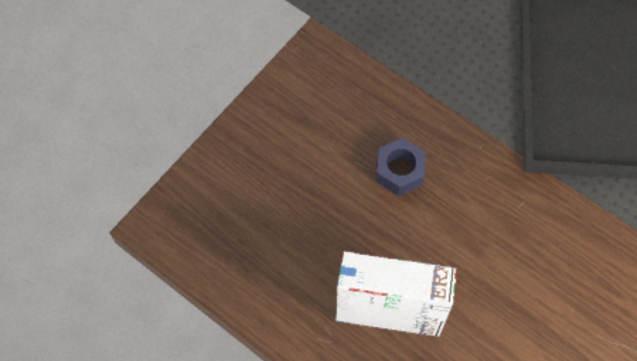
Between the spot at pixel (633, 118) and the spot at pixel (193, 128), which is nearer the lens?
The spot at pixel (633, 118).
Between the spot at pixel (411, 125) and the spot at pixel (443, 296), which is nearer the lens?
The spot at pixel (443, 296).
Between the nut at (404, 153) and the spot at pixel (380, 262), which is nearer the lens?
The spot at pixel (380, 262).
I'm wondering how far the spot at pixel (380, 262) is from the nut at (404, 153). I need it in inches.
5.8 inches.
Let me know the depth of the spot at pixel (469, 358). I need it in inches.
30.3 inches.
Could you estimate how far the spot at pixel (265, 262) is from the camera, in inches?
31.5 inches.
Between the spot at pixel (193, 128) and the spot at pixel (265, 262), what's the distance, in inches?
31.6 inches.
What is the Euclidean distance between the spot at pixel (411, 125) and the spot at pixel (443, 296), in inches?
7.9 inches.
